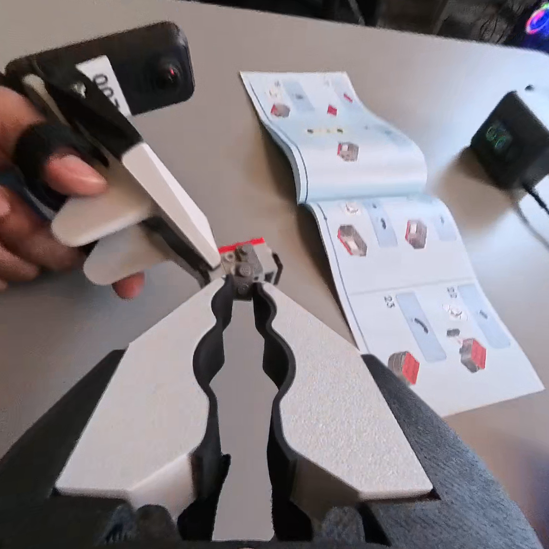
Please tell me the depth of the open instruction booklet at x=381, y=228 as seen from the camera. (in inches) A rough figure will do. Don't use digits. twelve inches
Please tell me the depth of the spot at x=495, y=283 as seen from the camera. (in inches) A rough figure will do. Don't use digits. thirteen inches
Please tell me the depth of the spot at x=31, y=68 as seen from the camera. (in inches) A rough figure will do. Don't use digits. eight inches
